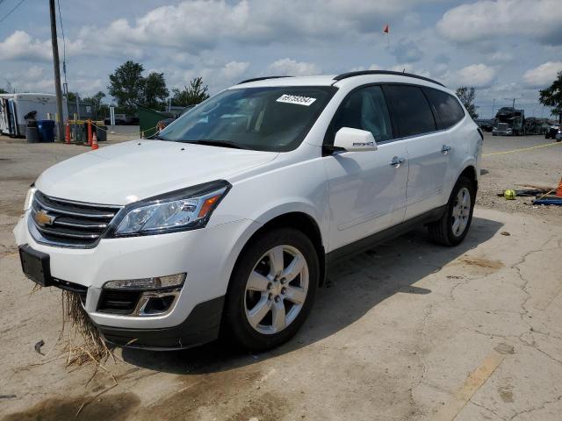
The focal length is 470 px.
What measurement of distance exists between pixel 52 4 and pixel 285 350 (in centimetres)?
2082

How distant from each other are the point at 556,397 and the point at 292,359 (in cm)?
150

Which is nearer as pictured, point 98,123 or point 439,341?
point 439,341

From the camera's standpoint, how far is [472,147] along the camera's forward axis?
533 centimetres

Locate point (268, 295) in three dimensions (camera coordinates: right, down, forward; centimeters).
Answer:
(-8, 53, 293)

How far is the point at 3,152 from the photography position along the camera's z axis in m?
15.4

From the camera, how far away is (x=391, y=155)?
3904mm

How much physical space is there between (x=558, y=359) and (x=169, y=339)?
8.00ft

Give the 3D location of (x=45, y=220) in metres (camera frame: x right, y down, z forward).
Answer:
(-1.37, 0.06, 2.72)

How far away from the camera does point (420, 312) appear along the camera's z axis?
3668 mm

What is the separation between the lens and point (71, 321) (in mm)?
3186

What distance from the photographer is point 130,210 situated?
2.47 meters

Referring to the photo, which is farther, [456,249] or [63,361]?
[456,249]

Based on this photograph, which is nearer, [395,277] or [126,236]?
[126,236]

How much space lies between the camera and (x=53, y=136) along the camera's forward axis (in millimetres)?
20859

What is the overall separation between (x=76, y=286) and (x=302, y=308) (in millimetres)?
1432

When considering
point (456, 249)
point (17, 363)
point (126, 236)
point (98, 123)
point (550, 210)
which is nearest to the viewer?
point (126, 236)

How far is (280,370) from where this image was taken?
2.83 meters

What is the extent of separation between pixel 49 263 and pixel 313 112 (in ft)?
6.60

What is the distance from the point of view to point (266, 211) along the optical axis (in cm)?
277

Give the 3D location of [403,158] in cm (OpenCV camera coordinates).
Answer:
(106, -45, 404)

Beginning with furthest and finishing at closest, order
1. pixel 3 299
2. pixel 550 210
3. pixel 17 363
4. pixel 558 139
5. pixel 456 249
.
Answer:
pixel 558 139, pixel 550 210, pixel 456 249, pixel 3 299, pixel 17 363

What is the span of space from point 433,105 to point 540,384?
3.00m
